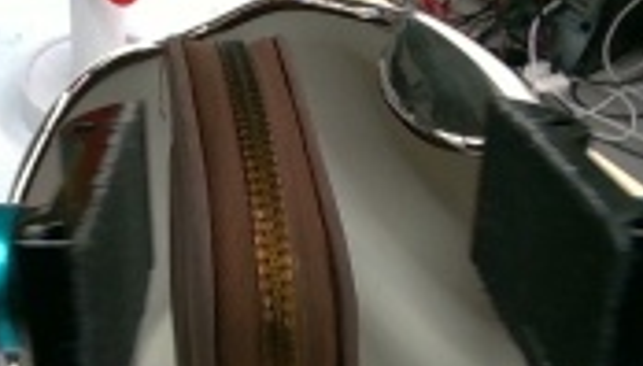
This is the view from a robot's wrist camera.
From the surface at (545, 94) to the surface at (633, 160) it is 0.2 m.
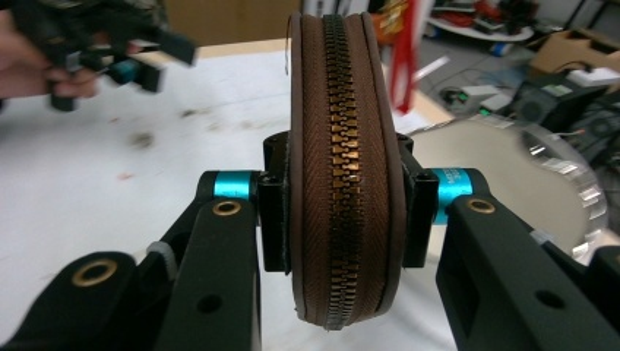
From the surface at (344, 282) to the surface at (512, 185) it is 0.2 m.
